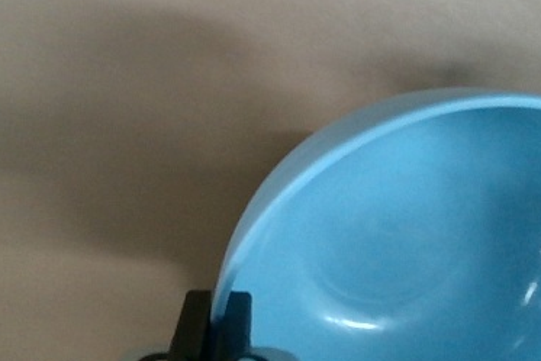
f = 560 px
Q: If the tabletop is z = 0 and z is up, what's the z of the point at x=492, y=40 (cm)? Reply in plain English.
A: Its height is 0.0 cm.
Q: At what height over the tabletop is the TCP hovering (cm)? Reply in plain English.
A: The tips are 14.8 cm up.
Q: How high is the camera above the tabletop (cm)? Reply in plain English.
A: It's 28.3 cm up.
